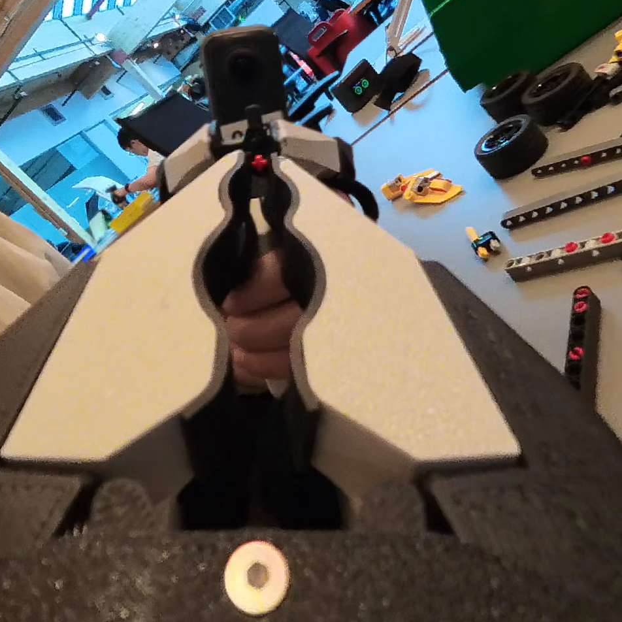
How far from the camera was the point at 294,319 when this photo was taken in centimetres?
26.0

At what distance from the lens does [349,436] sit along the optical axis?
0.238 feet

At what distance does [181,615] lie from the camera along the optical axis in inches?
2.05

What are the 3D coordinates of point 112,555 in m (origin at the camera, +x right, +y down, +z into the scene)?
(-0.020, 0.023, 0.055)

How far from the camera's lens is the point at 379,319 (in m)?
0.086

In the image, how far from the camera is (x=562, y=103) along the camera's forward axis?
354mm

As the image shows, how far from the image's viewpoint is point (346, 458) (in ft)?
0.246

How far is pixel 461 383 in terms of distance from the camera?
0.256 feet

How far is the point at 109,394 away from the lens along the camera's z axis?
0.073 meters

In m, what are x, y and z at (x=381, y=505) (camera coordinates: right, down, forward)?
(0.007, 0.020, 0.064)

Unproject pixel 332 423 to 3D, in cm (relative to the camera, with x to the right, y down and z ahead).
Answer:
(0.2, 1.4, 7.3)

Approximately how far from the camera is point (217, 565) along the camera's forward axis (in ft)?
0.181
